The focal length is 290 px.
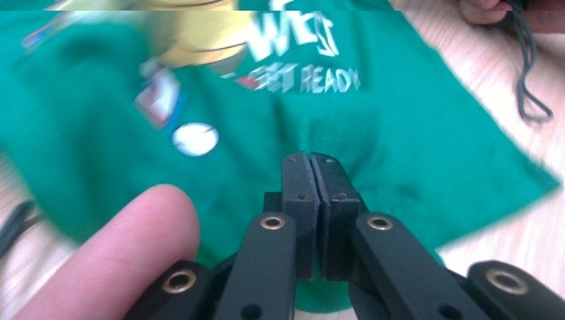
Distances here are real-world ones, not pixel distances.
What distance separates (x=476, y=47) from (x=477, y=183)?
0.13 meters

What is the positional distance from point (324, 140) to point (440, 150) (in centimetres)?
7.3

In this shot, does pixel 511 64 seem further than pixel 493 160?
Yes

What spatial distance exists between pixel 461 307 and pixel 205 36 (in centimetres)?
17.3

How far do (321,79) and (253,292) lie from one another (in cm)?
14.4

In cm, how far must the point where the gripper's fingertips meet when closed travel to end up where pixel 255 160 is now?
3.0

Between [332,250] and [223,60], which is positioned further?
[223,60]

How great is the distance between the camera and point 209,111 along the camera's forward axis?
0.15 m

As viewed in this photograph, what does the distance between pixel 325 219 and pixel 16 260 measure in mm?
111

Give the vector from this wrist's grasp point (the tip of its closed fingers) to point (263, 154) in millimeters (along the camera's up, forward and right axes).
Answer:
(10, 22, -19)

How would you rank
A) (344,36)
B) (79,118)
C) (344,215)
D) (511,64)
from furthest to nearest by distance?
(511,64) → (344,36) → (79,118) → (344,215)

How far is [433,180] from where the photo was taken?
6.12 inches

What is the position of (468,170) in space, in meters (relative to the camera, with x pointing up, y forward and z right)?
(-0.006, 0.165, 0.107)

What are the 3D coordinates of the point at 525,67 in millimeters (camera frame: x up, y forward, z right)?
(71, 220, 186)

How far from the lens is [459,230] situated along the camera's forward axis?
0.14 metres

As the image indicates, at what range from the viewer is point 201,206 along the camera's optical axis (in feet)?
0.37

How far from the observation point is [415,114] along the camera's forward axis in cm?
17.7

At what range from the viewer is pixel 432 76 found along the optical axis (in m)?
0.20

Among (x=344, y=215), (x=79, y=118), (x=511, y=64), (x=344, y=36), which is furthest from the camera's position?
(x=511, y=64)

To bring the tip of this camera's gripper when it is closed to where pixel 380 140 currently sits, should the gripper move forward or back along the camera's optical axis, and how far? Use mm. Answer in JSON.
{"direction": "forward", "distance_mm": 48}

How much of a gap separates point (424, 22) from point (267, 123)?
0.17 metres

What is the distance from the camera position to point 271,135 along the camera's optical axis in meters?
0.14

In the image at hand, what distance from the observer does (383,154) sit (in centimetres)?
15.8

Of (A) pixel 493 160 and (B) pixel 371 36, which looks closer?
(A) pixel 493 160

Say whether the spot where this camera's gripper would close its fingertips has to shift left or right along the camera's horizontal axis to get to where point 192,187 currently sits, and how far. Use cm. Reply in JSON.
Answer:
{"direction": "left", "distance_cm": 4.6}

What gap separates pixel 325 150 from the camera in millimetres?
148

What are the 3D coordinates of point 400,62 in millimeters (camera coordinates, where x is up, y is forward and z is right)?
(67, 196, 80)
